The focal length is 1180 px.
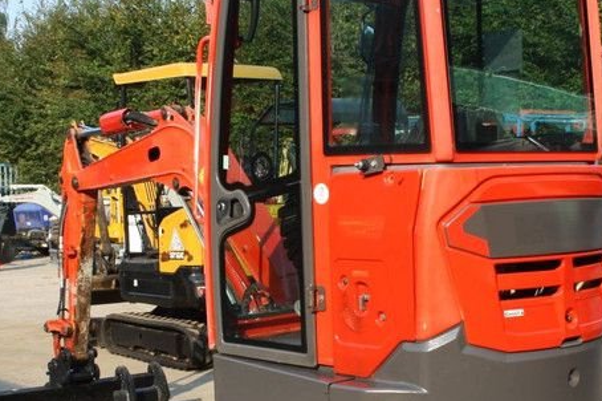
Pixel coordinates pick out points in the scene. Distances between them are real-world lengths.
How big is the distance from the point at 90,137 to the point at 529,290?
4.32 meters

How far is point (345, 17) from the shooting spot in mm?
4774

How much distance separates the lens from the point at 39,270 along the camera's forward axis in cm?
2166

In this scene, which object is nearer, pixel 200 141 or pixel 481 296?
pixel 481 296

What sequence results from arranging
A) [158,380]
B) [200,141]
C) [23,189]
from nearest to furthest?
[200,141] → [158,380] → [23,189]

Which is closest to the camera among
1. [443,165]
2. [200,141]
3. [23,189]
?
[443,165]

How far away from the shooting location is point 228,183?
5240 millimetres

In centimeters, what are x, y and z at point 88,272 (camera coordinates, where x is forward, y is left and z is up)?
(773, 139, -47)

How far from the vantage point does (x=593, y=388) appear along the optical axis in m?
4.78

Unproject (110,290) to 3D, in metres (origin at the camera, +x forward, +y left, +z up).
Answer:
(12.70, 2.04, -0.96)

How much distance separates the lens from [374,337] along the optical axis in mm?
4505

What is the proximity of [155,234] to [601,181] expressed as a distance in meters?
7.52

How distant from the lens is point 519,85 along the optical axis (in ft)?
15.6

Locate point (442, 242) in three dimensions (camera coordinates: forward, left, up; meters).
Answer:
(4.33, -0.52, -0.15)

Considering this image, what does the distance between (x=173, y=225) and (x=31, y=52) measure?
61.6 ft

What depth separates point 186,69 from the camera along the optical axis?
11.5 meters

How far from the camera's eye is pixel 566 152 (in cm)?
486

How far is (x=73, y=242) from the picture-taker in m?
7.86

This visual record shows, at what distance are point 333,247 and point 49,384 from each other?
13.0 feet

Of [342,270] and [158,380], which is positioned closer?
[342,270]

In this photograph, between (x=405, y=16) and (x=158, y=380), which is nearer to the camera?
(x=405, y=16)

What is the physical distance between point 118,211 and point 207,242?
815cm

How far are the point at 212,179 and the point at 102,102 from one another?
1905cm
